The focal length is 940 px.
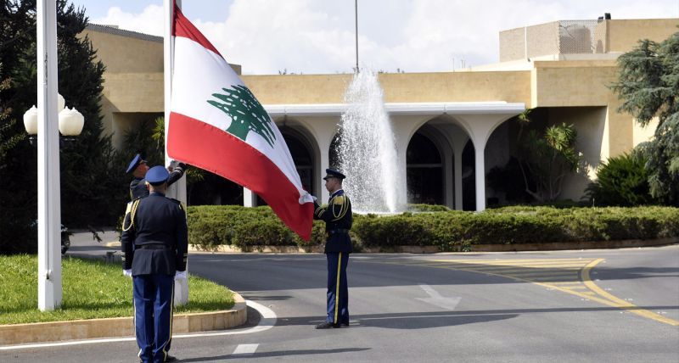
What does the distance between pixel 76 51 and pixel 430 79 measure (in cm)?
2279

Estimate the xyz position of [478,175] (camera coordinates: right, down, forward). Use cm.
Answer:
(609, -24, 4106)

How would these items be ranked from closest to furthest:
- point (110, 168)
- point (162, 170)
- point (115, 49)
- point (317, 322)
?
point (162, 170), point (317, 322), point (110, 168), point (115, 49)

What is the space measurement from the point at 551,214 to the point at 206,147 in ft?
68.0

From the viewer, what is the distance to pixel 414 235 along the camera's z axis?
2580cm

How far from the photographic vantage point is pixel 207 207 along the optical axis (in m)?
33.0

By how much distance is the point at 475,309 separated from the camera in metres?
12.8

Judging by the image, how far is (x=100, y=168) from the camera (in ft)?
71.9

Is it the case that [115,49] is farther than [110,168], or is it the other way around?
[115,49]

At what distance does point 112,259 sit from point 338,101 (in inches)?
956

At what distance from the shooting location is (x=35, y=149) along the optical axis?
1952cm

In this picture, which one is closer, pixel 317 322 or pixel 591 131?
pixel 317 322

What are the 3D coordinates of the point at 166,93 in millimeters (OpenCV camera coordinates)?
(-2184, -1111, 11828)

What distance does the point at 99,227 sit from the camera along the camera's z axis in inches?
1056

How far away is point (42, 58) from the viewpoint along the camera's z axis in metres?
11.3

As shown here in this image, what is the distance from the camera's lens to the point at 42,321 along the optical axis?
1030 cm

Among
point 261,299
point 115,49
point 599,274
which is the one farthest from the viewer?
point 115,49

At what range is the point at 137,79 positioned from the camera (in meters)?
41.6

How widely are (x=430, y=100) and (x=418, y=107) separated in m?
2.66

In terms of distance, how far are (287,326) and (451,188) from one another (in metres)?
37.7

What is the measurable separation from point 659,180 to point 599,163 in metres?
5.93

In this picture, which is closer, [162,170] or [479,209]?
[162,170]

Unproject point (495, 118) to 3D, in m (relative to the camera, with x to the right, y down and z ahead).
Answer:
(6.84, -2.78, 41.06)
